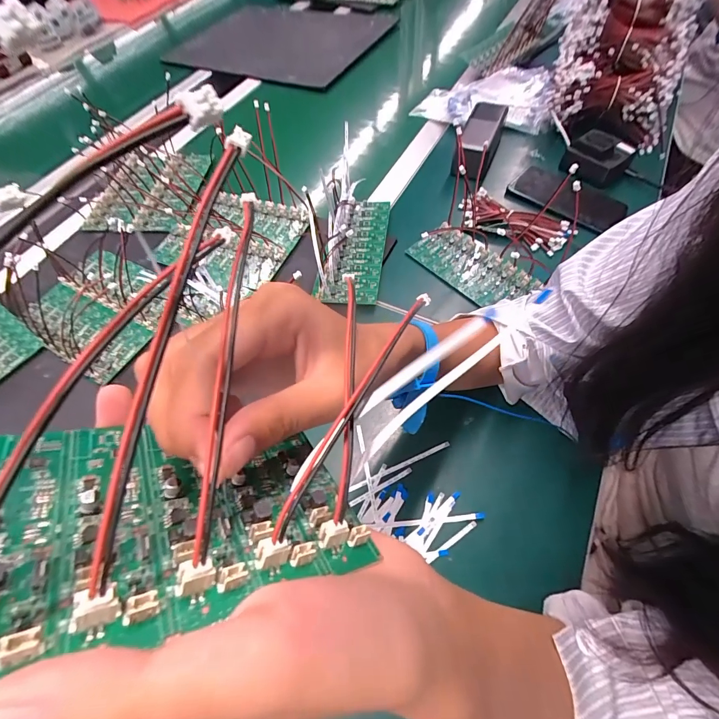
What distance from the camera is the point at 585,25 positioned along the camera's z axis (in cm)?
57.3

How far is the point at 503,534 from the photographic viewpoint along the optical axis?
0.320 meters

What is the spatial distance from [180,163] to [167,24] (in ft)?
2.941

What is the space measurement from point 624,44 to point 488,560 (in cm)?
76.1

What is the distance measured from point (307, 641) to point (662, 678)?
0.223 metres

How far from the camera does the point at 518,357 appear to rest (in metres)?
0.306

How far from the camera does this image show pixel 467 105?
647mm

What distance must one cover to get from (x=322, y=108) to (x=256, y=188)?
0.506 m

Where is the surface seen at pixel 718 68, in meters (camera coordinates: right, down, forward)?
(0.746, -0.604, 0.756)

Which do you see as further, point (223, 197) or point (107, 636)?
point (223, 197)

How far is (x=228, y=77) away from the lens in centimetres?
82.1

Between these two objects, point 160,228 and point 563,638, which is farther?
point 160,228

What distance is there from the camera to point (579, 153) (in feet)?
1.748

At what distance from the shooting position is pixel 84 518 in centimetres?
10.7

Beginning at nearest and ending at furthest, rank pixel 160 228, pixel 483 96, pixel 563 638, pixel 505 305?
1. pixel 563 638
2. pixel 505 305
3. pixel 160 228
4. pixel 483 96

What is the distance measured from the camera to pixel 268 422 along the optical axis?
0.417 feet

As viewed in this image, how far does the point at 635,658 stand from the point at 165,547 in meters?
0.250

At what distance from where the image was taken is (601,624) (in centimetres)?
21.1

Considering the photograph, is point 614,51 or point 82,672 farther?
point 614,51

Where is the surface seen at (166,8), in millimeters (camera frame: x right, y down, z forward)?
(-568, -1031, 1070)

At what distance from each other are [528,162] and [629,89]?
0.167 meters

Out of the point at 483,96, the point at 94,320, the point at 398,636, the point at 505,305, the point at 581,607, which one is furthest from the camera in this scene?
the point at 483,96

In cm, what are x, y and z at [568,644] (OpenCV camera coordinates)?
(11.3, 15.4, 19.6)
